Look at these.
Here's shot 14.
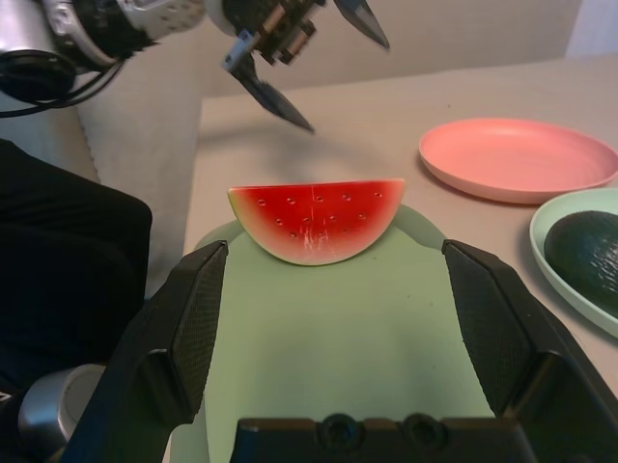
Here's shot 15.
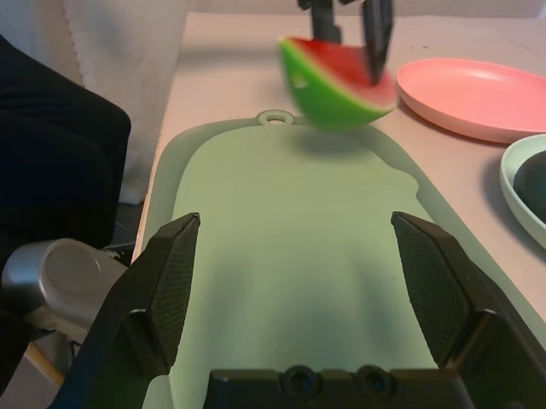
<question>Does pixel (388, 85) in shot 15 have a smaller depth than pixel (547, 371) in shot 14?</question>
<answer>no</answer>
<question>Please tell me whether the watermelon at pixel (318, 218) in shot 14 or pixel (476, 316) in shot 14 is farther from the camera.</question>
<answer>the watermelon at pixel (318, 218) in shot 14</answer>
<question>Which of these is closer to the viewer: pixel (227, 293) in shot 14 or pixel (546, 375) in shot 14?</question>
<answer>pixel (546, 375) in shot 14</answer>
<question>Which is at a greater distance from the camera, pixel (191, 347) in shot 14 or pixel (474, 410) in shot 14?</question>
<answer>pixel (474, 410) in shot 14</answer>
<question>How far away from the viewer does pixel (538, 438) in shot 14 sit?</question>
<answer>about 3.2in</answer>
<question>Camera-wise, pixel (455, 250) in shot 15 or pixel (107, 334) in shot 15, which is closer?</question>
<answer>pixel (107, 334) in shot 15</answer>
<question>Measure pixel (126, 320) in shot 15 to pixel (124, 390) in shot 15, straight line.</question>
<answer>about 0.6in</answer>
